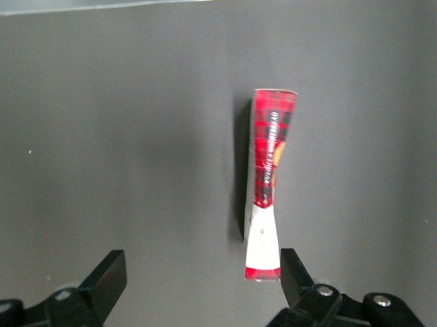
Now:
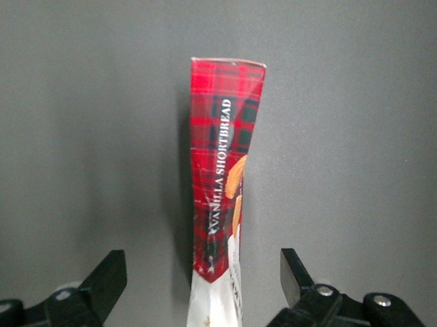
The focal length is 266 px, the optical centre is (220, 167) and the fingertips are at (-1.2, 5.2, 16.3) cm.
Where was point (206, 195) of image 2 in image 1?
[261, 164]
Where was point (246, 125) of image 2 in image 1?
[283, 125]
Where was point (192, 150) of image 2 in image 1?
[255, 139]
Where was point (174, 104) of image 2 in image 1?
[230, 106]
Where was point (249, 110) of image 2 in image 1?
[287, 117]
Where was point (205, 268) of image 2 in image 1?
[261, 201]
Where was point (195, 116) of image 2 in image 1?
[258, 121]
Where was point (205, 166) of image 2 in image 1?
[262, 147]
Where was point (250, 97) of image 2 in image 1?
[288, 111]
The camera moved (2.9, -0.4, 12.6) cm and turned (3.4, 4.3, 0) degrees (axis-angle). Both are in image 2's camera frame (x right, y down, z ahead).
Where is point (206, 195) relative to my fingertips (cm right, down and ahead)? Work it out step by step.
In image 1: (261, 164)
Lens distortion: small
Without the rotation = (261, 164) rotated by (-3.4, -4.3, 0) degrees = (241, 180)
Shift in x = 241 − 206 = 35 px
Pixels from centre = 241 − 220 = 21 px
Depth = (focal length × move right − pixels from centre × move ahead) ÷ shift = (266 × 2.9 − 21 × 12.6) ÷ 35 = (771.4 − 264.6) ÷ 35 = 506.8 ÷ 35 = 14.5 cm
Right of the camera = (x − centre x) × depth ÷ focal length = (206 − 220) × 14.5 ÷ 266 = -0.8 cm
Down from the camera = (y − centre y) × depth ÷ focal length = (195 − 167) × 14.5 ÷ 266 = 1.5 cm
Offset = (right, down, depth) − fingertips = (-0.8, 1.5, 14.5) − (-1.2, 5.2, 16.3) = (0.4, -3.7, -1.8) cm
Between the fingers? no
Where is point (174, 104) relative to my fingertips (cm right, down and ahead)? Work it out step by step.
In image 1: (230, 106)
Lens distortion: small
Without the rotation = (230, 106) rotated by (-3.4, -4.3, 0) degrees = (210, 122)
Shift in x = 210 − 174 = 36 px
Pixels from centre = 210 − 220 = -10 px
Depth = (focal length × move right − pixels from centre × move ahead) ÷ shift = (266 × 2.9 − (-10) × 12.6) ÷ 36 = (771.4 − (-126)) ÷ 36 = 897.4 ÷ 36 = 24.9 cm
Right of the camera = (x − centre x) × depth ÷ focal length = (174 − 220) × 24.9 ÷ 266 = -4.3 cm
Down from the camera = (y − centre y) × depth ÷ focal length = (104 − 167) × 24.9 ÷ 266 = -5.9 cm
Offset = (right, down, depth) − fingertips = (-4.3, -5.9, 24.9) − (-1.2, 5.2, 16.3) = (-3.1, -11.1, 8.6) cm
Between the fingers? no
